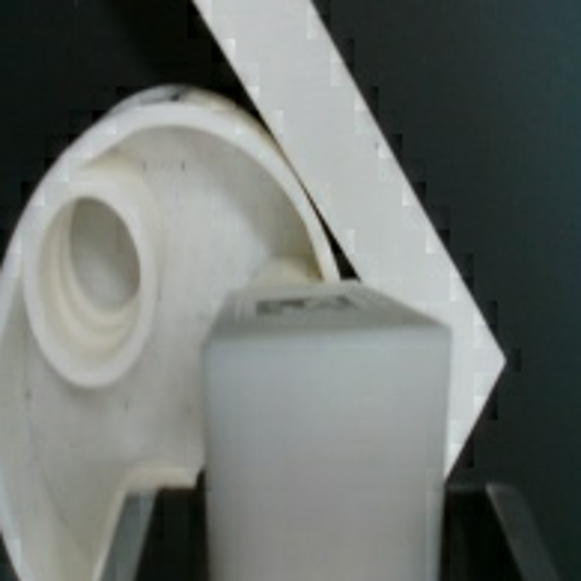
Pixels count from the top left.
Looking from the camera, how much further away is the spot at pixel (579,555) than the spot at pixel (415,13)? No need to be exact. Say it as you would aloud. five centimetres
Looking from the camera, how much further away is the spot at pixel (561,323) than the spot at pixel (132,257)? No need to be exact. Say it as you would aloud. four centimetres
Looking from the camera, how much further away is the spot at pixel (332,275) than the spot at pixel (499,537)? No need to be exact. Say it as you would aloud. six centimetres
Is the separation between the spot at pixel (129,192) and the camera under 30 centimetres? yes
